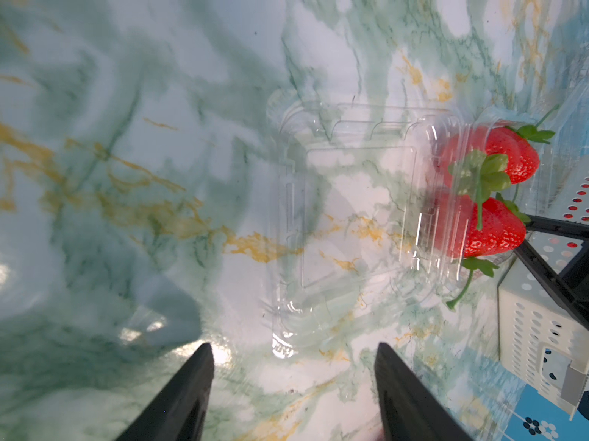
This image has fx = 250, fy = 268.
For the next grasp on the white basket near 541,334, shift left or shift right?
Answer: I'm going with right.
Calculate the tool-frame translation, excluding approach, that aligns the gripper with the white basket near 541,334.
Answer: Move 287 mm to the right and 160 mm down.
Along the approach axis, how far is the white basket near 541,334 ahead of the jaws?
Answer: Still 137 mm.
